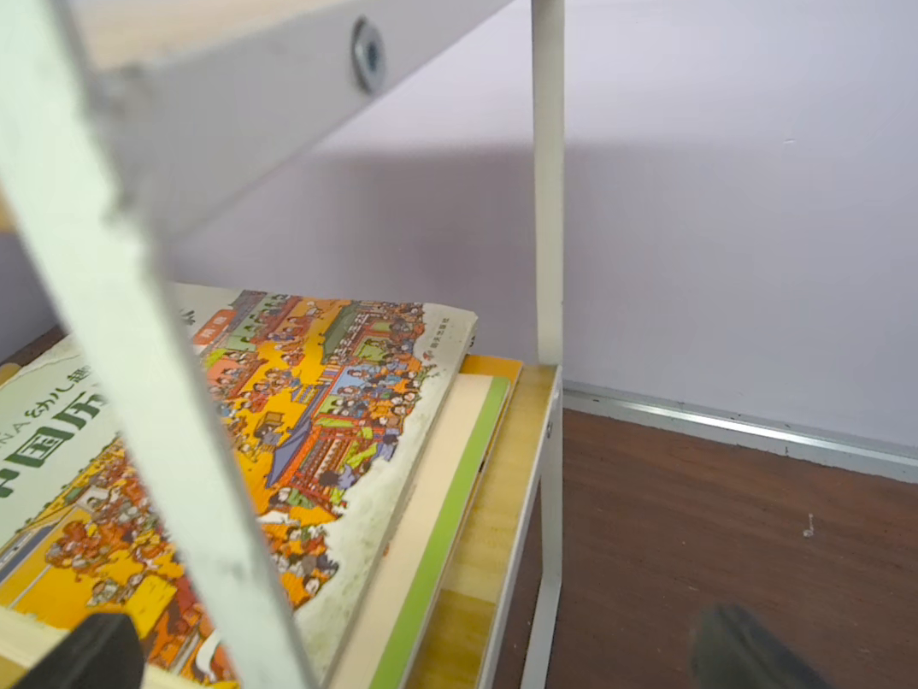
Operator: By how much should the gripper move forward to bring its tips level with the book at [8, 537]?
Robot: 9.8 centimeters
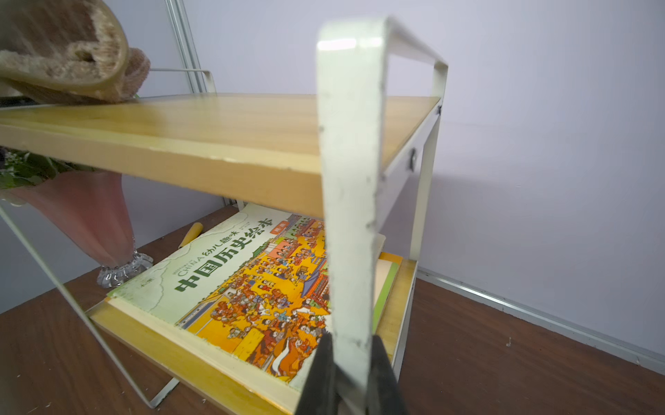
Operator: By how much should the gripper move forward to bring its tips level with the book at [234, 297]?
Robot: 11.0 centimeters
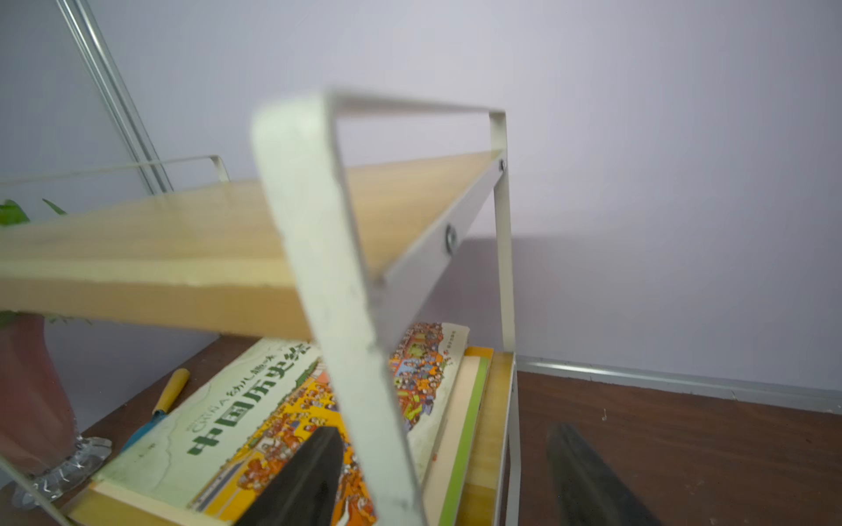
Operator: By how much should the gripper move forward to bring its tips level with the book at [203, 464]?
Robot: 6.6 centimeters
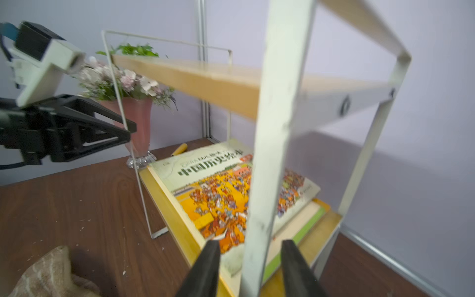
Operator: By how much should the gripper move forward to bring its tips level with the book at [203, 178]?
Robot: 18.0 centimeters
